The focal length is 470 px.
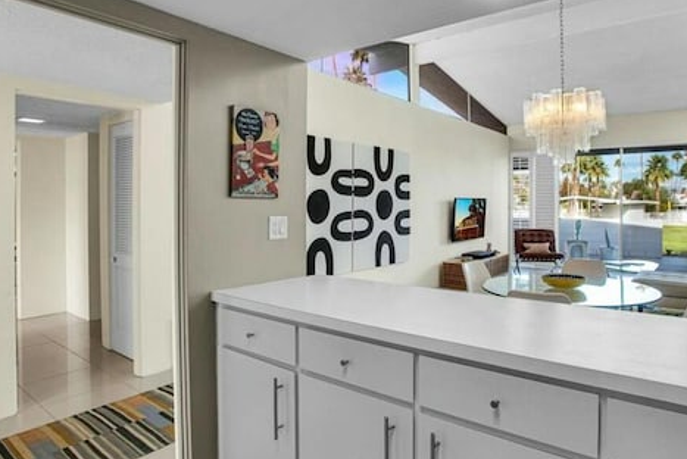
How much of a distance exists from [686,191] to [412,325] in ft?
22.4

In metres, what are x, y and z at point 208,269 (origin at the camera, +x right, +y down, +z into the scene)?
(-0.62, 0.19, 2.24)

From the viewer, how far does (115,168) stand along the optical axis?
4.35m

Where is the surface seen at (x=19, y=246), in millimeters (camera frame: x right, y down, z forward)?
(-3640, 182, 5637)

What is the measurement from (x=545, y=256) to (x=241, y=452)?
612 centimetres

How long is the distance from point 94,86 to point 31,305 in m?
3.42

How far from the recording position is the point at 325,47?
7.93ft

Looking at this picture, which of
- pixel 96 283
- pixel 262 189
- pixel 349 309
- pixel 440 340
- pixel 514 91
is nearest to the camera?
pixel 440 340

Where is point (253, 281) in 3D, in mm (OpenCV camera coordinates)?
(-447, 263, 2426)

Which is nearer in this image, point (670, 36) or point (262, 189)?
point (262, 189)

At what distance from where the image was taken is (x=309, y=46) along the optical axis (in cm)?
240

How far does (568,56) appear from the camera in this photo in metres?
5.67

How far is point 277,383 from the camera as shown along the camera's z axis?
6.17 ft

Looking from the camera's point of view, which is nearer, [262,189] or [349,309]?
[349,309]

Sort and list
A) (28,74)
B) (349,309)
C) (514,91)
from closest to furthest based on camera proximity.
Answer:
(349,309) < (28,74) < (514,91)

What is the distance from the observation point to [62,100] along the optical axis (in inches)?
141

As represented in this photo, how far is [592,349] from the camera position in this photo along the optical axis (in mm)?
1224

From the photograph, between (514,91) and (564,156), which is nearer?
(564,156)

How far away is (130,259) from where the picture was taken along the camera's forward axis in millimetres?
4208

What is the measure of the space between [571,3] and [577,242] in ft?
12.3

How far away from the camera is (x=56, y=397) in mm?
3528

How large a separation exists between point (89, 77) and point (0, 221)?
1091 millimetres

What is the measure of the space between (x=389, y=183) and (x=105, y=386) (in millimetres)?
3026
